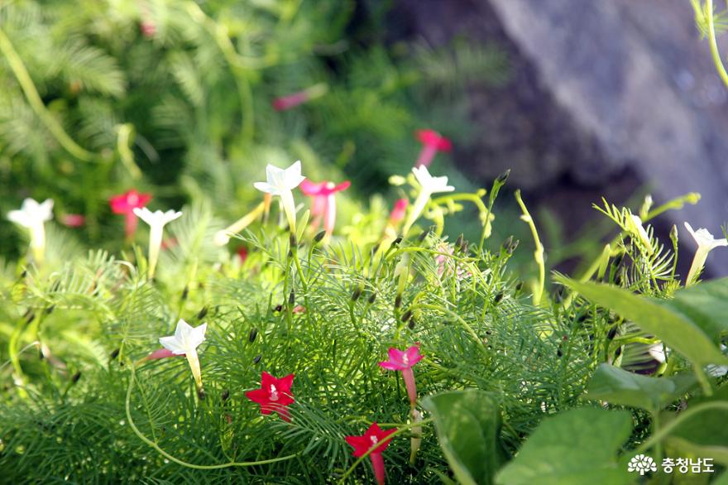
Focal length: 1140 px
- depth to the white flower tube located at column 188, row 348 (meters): 0.50
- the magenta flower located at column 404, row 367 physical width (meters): 0.02
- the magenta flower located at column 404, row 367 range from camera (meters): 0.48
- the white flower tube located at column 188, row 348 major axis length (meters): 0.04
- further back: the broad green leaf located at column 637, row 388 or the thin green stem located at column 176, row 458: thin green stem
